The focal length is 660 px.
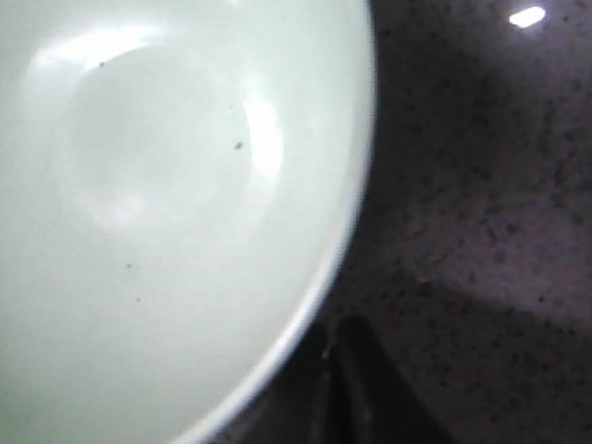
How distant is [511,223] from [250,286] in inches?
2.29

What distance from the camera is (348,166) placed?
9.5cm

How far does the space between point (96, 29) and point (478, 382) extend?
12.0 cm

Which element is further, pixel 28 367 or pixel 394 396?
pixel 28 367

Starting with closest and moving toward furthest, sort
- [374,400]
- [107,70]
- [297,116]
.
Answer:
[374,400]
[297,116]
[107,70]

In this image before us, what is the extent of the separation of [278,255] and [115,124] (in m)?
0.056

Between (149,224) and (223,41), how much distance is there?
0.153ft

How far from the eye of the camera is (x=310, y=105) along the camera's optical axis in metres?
0.138

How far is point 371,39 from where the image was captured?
0.096 meters

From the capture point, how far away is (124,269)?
0.159 m

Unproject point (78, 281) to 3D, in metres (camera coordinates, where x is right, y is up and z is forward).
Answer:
(-0.050, -0.014, 0.157)

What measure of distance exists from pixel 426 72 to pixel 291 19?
35mm

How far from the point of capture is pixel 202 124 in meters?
0.158

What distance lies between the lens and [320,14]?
122 millimetres

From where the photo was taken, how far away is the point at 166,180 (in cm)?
16.0

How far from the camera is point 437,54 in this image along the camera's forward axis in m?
0.149

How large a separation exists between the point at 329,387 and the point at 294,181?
0.201 ft

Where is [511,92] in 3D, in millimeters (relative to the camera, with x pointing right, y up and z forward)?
(48, 29, 144)

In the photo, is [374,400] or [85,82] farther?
[85,82]

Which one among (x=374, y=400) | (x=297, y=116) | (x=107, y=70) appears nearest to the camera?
(x=374, y=400)

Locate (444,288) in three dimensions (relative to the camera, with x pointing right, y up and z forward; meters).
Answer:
(0.033, -0.015, 0.145)

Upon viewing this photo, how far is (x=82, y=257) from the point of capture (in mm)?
160

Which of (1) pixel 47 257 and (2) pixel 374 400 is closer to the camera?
(2) pixel 374 400
